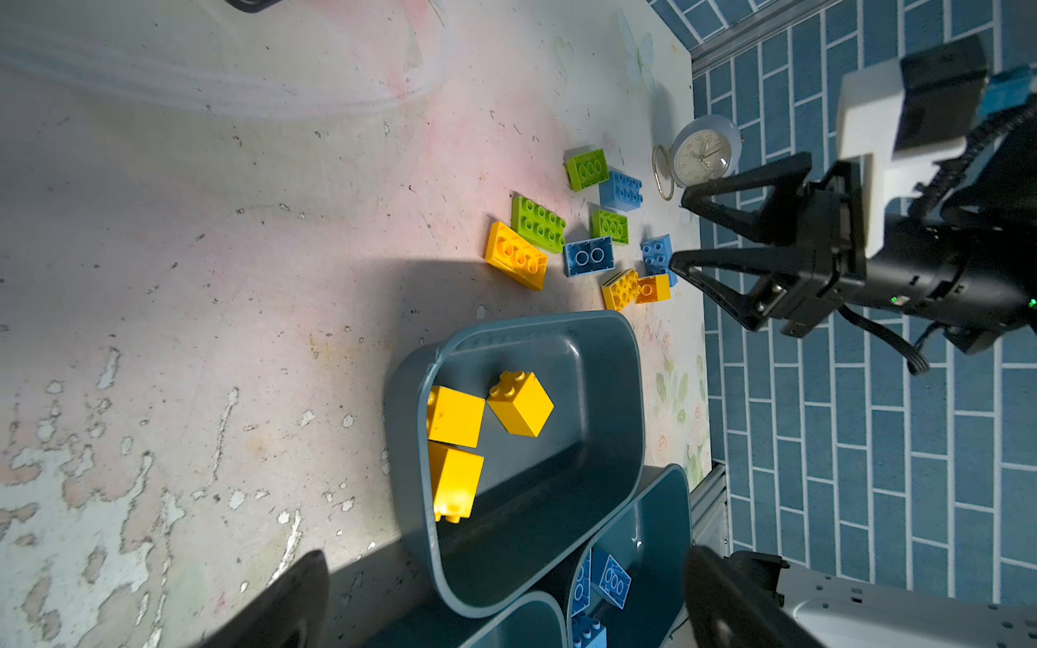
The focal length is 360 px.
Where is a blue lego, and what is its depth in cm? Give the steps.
Position in the image: (588, 255)
Endpoints: (564, 260), (613, 252)
Size in the image = sqrt((613 - 564)^2 + (260 - 252)^2) = 50 px
Actual size ≈ 5.0 cm
Depth = focal length * actual size / size in the image = 360 * 5.0 / 50 = 36.0 cm
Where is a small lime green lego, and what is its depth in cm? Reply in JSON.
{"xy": [585, 167], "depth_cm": 38.3}
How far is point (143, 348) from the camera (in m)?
0.164
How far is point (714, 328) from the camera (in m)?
0.729
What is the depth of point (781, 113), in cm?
62.6
